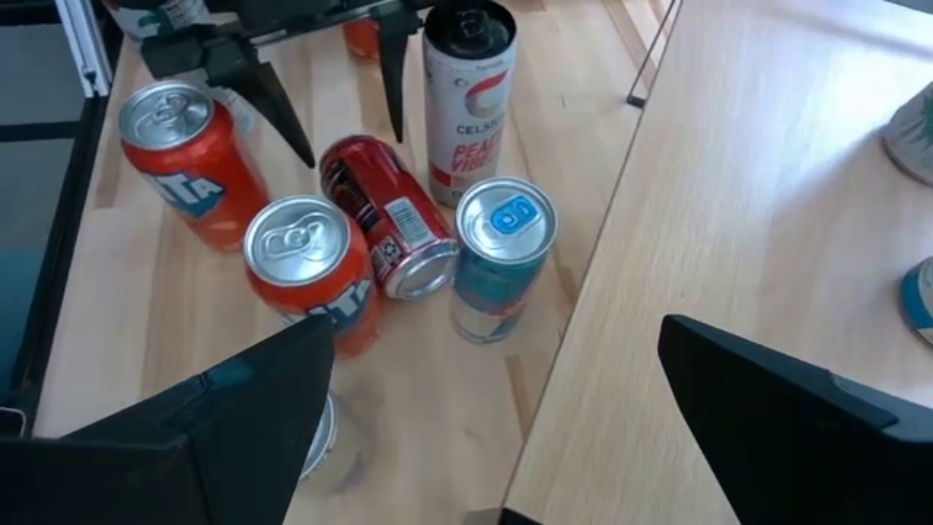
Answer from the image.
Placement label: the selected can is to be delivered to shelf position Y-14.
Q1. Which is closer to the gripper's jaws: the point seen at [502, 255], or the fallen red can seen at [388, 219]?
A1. the point seen at [502, 255]

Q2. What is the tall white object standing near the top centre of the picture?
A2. A Celsius drink can

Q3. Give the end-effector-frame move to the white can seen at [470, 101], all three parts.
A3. 0.7cm left, 4.4cm up and 21.0cm forward, relative to the hand.

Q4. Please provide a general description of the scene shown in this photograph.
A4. The photograph shows a group of beverage cans on a light wooden surface, with further cans partly visible on an adjoining pale surface at the right. Most of the cans stand upright, while a red one lies on its side. Black gripper fingers extend into the view from the bottom corners, and another black gripper is visible at the top.

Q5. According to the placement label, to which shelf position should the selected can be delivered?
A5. Y-14

